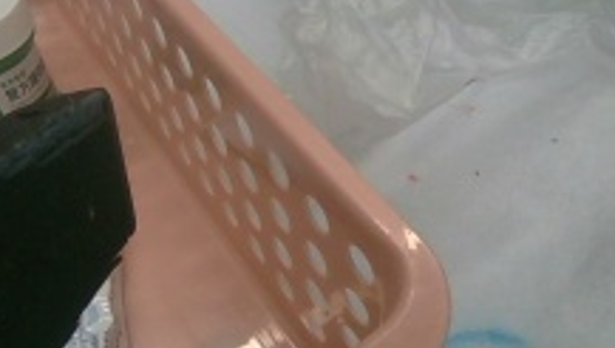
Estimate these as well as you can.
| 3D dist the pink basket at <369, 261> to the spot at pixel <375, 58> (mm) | 162 |
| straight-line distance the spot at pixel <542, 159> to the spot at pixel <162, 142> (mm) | 139 |
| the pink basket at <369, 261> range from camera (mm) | 117 |
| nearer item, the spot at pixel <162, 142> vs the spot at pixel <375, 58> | spot at pixel <162, 142> |
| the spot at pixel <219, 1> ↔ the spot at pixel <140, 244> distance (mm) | 137 |
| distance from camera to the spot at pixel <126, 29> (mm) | 202 |
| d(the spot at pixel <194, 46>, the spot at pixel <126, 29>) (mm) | 61 |
